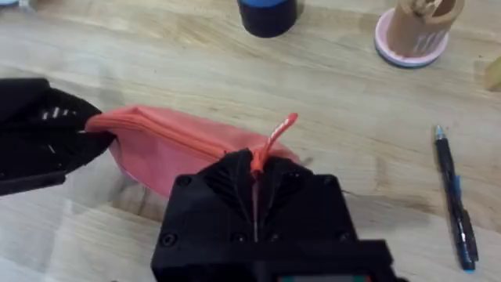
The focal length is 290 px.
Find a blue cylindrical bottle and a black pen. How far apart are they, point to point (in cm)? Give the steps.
Blue cylindrical bottle: at (268, 15), depth: about 33.7 cm
Black pen: at (465, 243), depth: about 27.4 cm
Gap across the image: about 30.8 cm
Depth gap = 33.7 - 27.4 = 6.3 cm
Total distance = sqrt(gap across the image^2 + depth gap^2) = sqrt(30.8^2 + 6.3^2) = 31.4 cm
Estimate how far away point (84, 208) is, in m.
0.342
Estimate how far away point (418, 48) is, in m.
0.313
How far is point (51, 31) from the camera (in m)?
0.427
